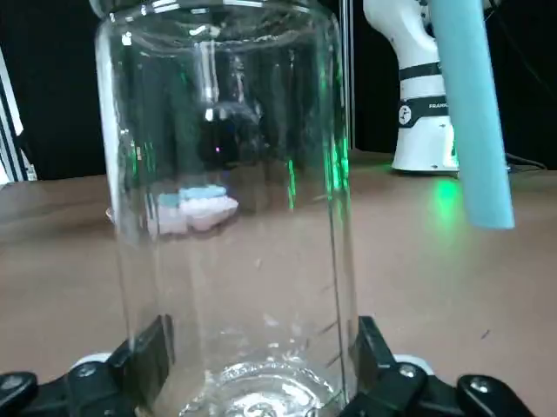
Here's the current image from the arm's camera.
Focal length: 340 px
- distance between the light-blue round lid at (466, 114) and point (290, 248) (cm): 7
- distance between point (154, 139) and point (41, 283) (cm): 28
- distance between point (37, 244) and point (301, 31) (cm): 45
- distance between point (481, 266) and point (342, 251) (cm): 21
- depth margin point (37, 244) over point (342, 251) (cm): 29
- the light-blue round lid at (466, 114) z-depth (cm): 11
